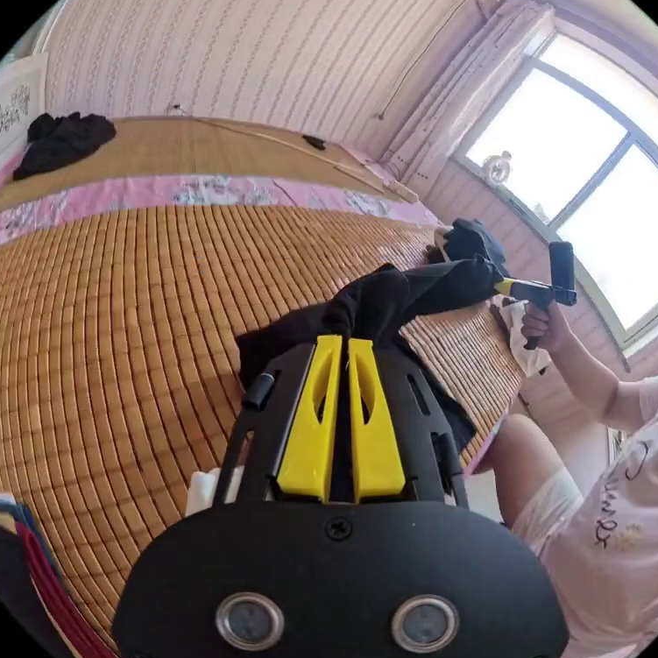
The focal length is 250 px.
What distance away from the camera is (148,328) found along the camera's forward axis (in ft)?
1.05

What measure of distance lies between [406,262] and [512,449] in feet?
2.17

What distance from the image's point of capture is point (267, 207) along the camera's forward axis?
2.123ft

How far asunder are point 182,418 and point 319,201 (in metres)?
0.79

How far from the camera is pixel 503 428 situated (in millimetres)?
558

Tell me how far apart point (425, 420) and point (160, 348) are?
0.37m

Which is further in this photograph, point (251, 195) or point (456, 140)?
point (456, 140)

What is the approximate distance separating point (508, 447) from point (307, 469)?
0.71m

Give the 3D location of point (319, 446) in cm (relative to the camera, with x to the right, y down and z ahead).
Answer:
(-0.3, 3.6, 7.0)

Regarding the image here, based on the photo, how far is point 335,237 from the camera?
2.253 ft

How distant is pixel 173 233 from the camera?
1.473ft

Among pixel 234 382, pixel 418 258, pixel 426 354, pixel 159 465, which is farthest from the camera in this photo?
pixel 418 258

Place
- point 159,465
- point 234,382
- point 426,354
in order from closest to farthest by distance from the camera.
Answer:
point 159,465, point 234,382, point 426,354

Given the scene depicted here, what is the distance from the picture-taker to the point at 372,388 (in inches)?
3.52

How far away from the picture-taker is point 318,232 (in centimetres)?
66.8

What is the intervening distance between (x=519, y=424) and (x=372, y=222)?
84.1 centimetres

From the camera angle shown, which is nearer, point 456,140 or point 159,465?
point 159,465

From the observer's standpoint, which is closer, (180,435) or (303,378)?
(303,378)

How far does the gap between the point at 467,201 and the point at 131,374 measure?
2.15m

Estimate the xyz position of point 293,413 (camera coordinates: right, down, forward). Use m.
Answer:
(-0.012, 0.028, 0.080)

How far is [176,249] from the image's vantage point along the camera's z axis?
1.404ft

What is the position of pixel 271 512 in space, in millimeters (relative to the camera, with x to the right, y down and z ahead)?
(-14, 43, 48)

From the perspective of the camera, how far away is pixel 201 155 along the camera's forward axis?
72.2cm
